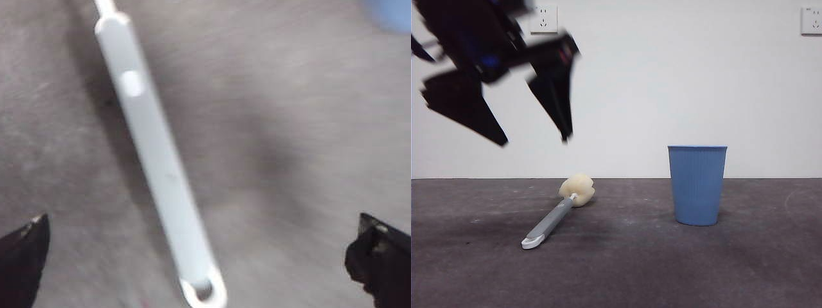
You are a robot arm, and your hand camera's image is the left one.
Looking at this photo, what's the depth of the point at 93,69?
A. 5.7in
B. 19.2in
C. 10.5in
C.
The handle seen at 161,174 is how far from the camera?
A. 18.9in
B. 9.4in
B.
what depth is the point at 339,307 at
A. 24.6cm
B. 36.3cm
A.
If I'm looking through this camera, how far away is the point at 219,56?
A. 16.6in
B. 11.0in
B.
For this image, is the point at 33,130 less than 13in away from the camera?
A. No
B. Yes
B.
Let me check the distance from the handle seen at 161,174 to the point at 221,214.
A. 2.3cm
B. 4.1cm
B.
